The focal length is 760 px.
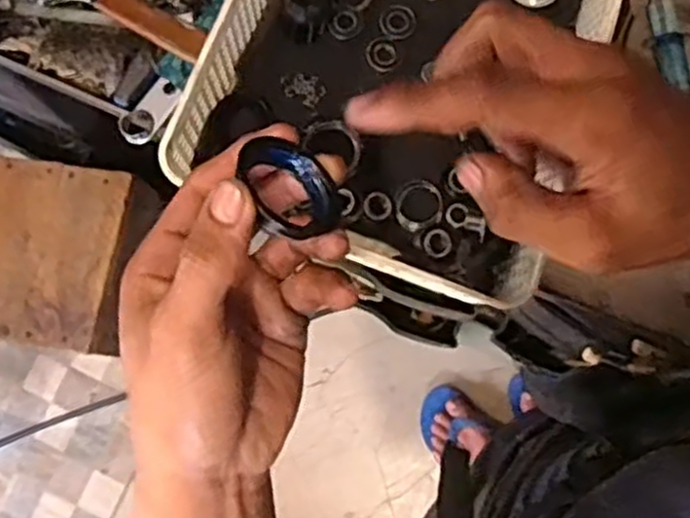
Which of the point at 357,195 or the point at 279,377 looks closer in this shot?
the point at 279,377

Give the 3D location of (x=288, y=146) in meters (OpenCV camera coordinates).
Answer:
(-0.024, -0.050, 0.327)

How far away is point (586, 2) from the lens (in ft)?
1.858

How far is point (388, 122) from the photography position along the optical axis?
0.893ft

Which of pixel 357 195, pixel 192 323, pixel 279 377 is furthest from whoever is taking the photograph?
pixel 357 195

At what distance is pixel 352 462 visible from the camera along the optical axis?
1.409m

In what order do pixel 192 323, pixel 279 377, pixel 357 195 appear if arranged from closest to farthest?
pixel 192 323 → pixel 279 377 → pixel 357 195

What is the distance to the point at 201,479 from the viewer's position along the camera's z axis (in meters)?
0.327

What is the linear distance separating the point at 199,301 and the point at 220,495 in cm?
9.0

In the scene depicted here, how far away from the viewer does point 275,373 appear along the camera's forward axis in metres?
0.348

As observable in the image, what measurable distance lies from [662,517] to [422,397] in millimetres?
1040

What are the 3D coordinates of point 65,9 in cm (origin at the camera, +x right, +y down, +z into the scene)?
(-23.1, -20.8, 62.2)

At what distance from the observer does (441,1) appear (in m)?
0.569

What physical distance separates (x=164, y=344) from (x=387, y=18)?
0.351m

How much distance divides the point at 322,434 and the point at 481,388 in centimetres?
29.5

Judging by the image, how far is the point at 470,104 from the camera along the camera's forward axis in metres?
0.264

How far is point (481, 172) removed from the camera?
0.296 metres

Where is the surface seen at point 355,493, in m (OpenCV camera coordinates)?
(0.023, 0.395, 1.398)

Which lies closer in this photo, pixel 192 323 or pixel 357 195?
pixel 192 323

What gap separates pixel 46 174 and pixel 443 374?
737 mm

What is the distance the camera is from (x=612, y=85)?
0.859 ft

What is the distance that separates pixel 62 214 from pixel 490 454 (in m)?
0.729
